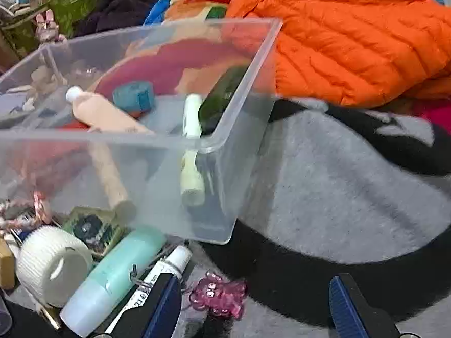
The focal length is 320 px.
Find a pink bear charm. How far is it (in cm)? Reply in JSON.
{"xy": [217, 295], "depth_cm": 14.9}
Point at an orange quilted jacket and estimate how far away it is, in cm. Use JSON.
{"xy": [361, 32], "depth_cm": 39.1}
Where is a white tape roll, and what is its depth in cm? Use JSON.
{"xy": [52, 264], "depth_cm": 12.7}
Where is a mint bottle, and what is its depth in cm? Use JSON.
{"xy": [110, 277], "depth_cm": 14.4}
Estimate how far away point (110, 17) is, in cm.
79.4
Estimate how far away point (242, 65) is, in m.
0.228
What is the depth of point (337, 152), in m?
0.200
